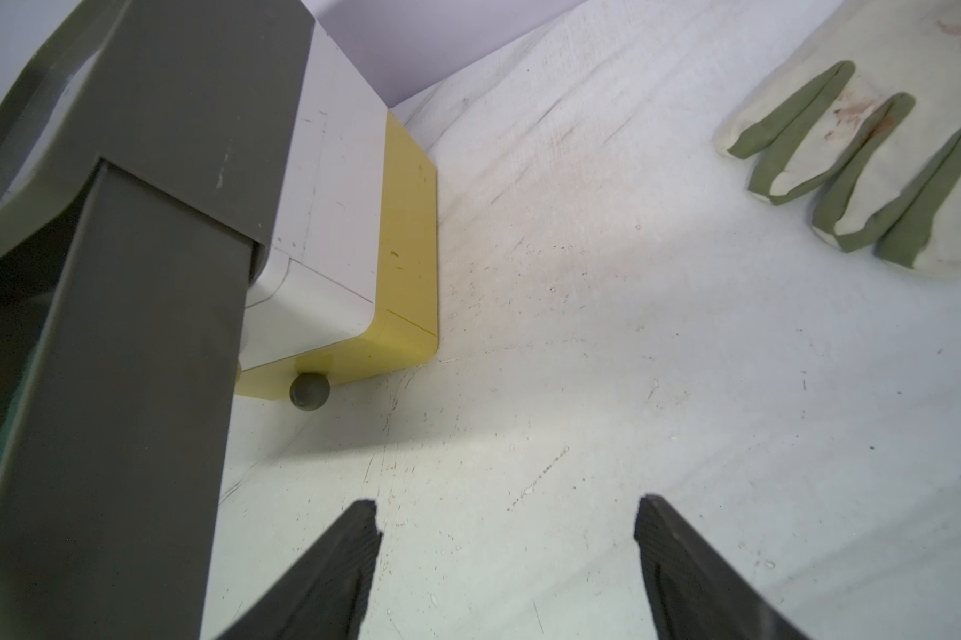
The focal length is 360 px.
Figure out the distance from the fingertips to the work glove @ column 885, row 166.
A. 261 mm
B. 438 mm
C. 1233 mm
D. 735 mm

A

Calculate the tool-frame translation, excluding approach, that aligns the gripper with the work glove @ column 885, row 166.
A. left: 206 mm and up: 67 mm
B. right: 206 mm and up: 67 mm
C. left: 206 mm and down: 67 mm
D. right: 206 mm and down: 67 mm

B

